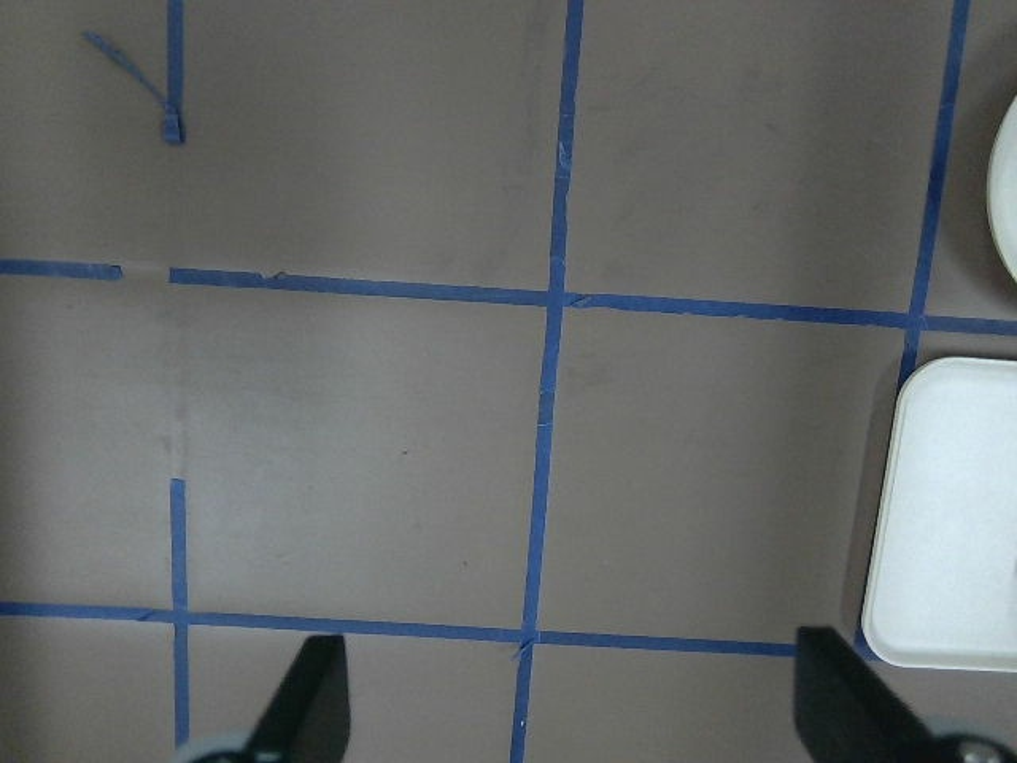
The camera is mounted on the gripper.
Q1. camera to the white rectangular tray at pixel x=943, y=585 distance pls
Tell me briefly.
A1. The z-distance from the camera to the white rectangular tray at pixel x=943, y=585 is 20.5 inches.

